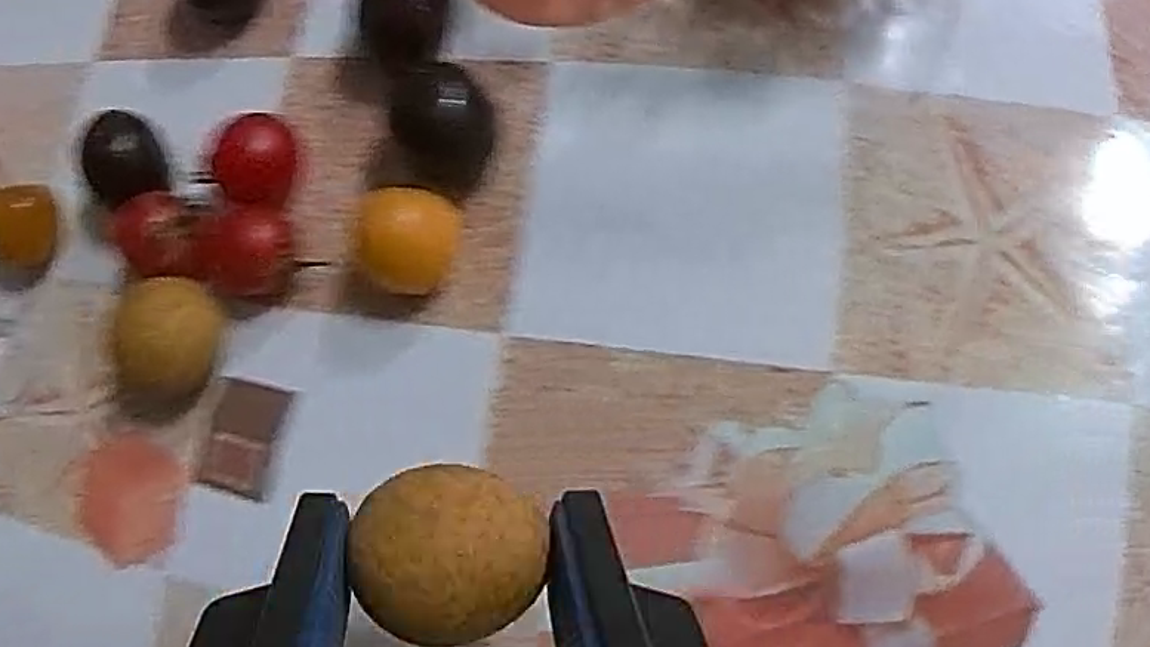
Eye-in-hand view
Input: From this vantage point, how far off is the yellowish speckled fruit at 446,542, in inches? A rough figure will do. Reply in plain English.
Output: The yellowish speckled fruit at 446,542 lies at roughly 4 inches from the camera.
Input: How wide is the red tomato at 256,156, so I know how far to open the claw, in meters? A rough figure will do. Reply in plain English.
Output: Measured across, the red tomato at 256,156 comes to 0.02 meters.
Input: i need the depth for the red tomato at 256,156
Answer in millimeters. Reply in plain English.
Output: From the lens, the red tomato at 256,156 is about 195 millimeters away.
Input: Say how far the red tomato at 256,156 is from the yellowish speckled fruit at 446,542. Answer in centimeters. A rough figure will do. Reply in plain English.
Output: Between the red tomato at 256,156 and the yellowish speckled fruit at 446,542, the distance is 11 centimeters.
